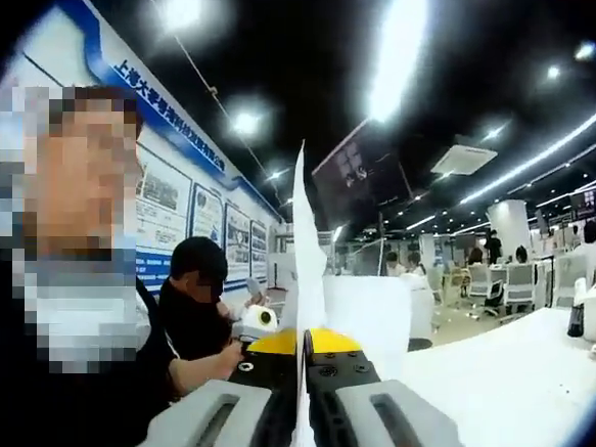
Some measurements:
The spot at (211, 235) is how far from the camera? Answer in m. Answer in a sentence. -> From where the picture was taken, the spot at (211, 235) is about 2.30 m away.
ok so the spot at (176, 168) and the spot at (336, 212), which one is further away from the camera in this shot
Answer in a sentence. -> Between the spot at (176, 168) and the spot at (336, 212), the one lying at greater depth is the spot at (176, 168).
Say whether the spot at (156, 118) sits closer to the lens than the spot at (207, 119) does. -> yes
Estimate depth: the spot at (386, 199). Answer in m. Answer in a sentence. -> The spot at (386, 199) is at a depth of 0.74 m.
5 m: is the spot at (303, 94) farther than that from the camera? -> no
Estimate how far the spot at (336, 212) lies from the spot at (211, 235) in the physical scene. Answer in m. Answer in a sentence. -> Between the spot at (211, 235) and the spot at (336, 212), the distance is 1.71 m.
